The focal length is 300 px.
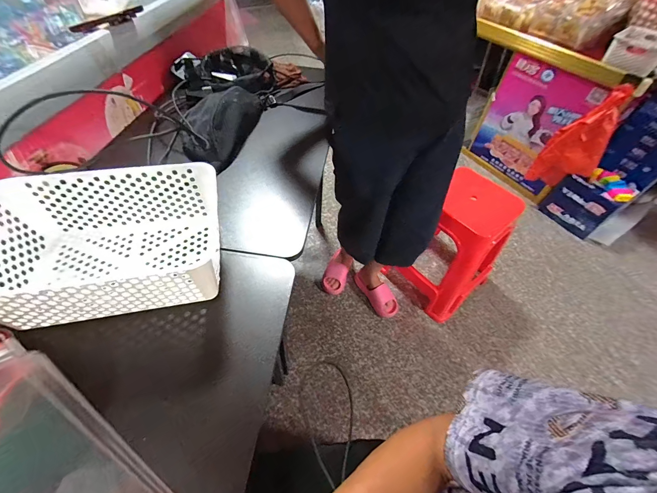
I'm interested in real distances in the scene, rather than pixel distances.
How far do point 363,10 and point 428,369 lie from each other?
3.697 ft

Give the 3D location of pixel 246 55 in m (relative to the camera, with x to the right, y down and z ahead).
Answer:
(-0.238, -0.558, 0.864)

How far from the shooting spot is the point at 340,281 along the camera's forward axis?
1299 mm

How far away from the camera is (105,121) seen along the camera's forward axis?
2.189 feet

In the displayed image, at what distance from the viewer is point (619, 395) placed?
3.794 ft

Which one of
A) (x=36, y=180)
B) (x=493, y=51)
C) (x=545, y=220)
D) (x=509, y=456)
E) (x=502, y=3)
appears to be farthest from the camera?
(x=493, y=51)

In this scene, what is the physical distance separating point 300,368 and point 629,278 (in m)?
1.706

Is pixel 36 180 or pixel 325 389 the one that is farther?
pixel 325 389

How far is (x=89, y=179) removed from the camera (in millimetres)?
459

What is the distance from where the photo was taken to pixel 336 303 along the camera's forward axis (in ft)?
4.231

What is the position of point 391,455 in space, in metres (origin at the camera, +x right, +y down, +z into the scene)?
(0.069, 0.230, 0.326)

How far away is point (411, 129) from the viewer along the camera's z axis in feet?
2.361

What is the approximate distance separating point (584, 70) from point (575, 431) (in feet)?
6.062

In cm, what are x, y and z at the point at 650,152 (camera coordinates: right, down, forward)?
(157.7, -46.2, 145.5)

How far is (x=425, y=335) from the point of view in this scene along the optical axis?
1.223 metres

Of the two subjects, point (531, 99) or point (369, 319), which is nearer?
point (369, 319)

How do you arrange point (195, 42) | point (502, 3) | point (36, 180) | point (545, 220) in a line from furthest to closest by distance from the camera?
point (545, 220), point (502, 3), point (195, 42), point (36, 180)

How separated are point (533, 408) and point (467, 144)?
83.16 inches

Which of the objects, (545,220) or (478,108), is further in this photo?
(478,108)

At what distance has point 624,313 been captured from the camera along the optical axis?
53.27 inches

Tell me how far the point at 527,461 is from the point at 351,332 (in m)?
1.014

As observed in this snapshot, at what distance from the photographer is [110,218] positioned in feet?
1.680

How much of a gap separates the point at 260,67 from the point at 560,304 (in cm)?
156.6
